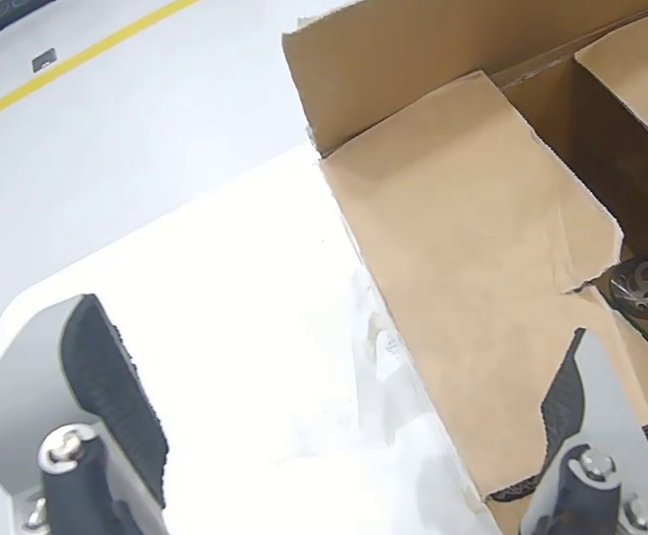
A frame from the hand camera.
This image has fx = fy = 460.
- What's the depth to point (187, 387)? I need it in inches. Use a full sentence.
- From where the picture was taken, point (187, 387) is about 17.3in away.
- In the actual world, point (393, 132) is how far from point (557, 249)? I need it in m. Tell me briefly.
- Straight-line distance, point (393, 132) to point (557, 249): 0.130m.
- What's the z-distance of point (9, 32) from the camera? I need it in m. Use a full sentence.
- The z-distance from the camera to point (9, 32) is 2.320m.
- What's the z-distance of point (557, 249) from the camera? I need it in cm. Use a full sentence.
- From the viewpoint of this photo, point (557, 249) is 24.4cm away.
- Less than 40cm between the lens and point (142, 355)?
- No.
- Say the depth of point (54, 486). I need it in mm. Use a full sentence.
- Relative to the camera, point (54, 486) sits at a depth of 74mm.
